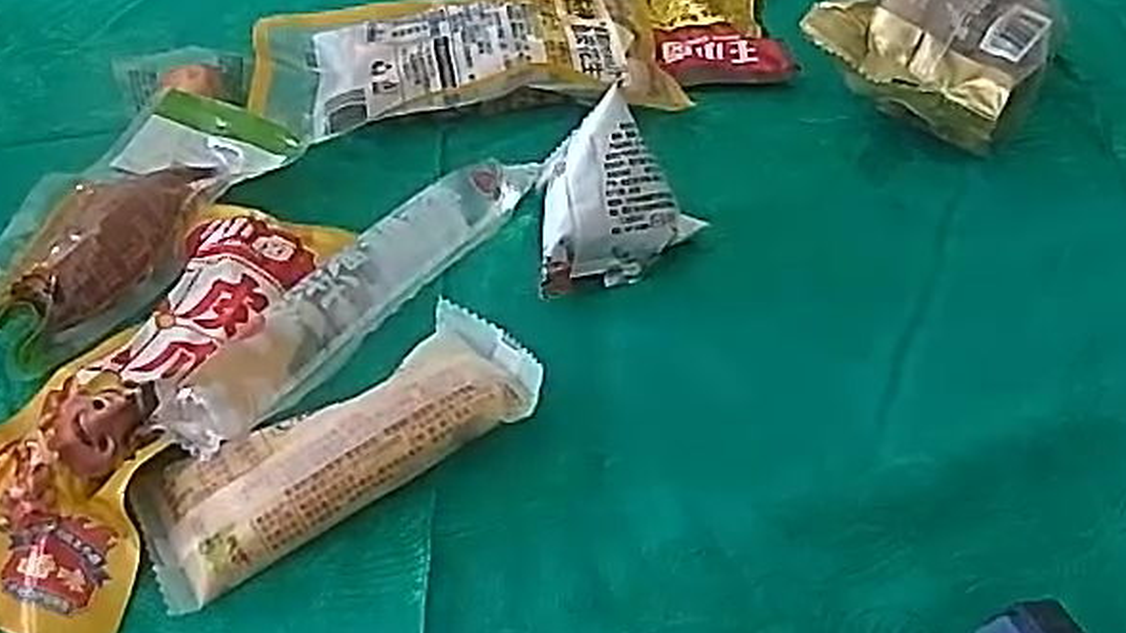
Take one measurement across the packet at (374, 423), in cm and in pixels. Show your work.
Physical size ≈ 10.4 cm
Edges: (152, 554), (513, 342)
Size in pixels = √((513 - 152)² + (554 - 342)²) = 419 px
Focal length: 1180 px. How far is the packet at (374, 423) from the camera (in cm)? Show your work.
Distance from the camera = focal length × physical size / size in pixels = 1180 × 10.4 / 419 = 29.3 cm
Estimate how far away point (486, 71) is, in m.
0.403
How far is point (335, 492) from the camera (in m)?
0.271
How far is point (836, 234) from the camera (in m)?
0.351
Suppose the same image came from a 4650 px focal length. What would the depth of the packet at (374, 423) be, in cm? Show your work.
Distance from the camera = focal length × physical size / size in pixels = 4650 × 10.4 / 419 = 115.4 cm
